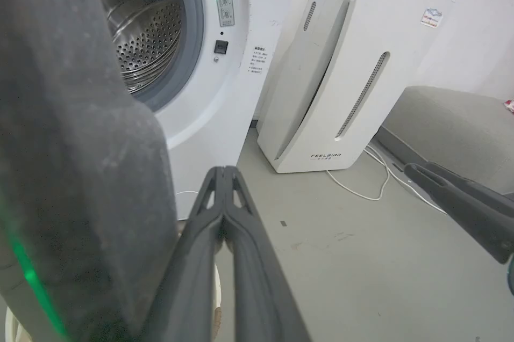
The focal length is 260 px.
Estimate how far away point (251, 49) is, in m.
0.456
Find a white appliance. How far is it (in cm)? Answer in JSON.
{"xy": [376, 13], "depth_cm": 66.6}
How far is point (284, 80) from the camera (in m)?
0.929
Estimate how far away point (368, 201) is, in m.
1.014
